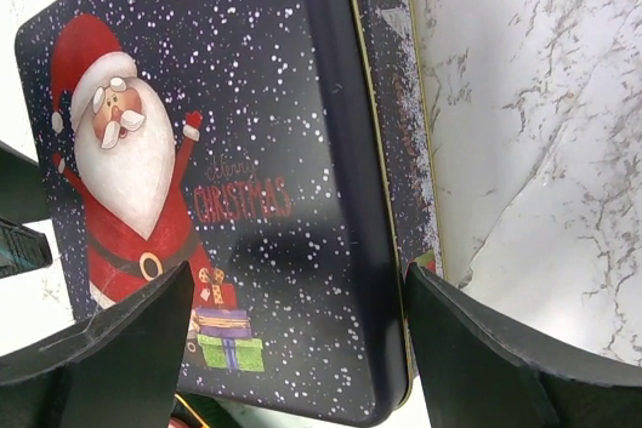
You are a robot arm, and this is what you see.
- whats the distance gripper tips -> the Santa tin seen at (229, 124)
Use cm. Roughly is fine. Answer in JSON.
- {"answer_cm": 5}
